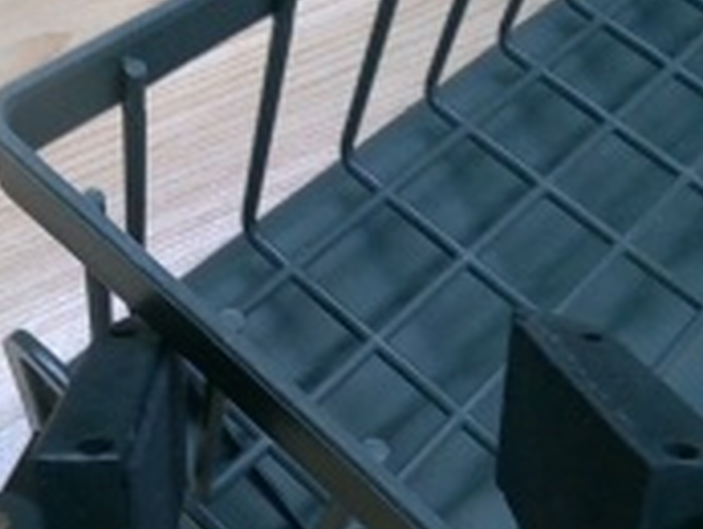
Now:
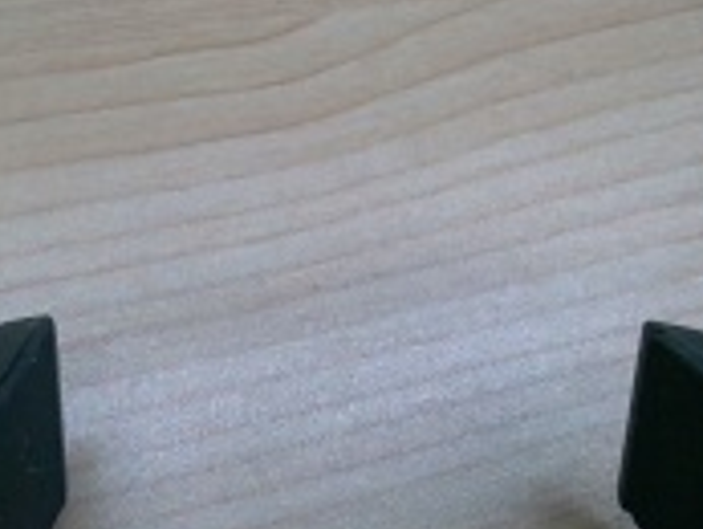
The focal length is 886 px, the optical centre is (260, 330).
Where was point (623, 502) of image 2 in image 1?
on the gripper
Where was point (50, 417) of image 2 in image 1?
on the gripper
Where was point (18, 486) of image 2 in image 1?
on the gripper
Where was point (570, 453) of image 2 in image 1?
out of view
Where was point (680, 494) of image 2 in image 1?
on the gripper
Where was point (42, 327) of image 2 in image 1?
on the gripper
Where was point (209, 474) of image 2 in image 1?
out of view
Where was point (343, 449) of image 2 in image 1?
out of view
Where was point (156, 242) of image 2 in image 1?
out of view
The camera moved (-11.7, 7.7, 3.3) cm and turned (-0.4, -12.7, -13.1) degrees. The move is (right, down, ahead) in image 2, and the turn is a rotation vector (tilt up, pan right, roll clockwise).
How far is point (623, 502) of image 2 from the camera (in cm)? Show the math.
Match in image 1: it moves with the camera, so can't triangulate
Depth by eye ≈ 11.0 cm
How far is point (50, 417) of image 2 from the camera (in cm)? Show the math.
Match in image 1: it moves with the camera, so can't triangulate
Depth by eye ≈ 9.0 cm
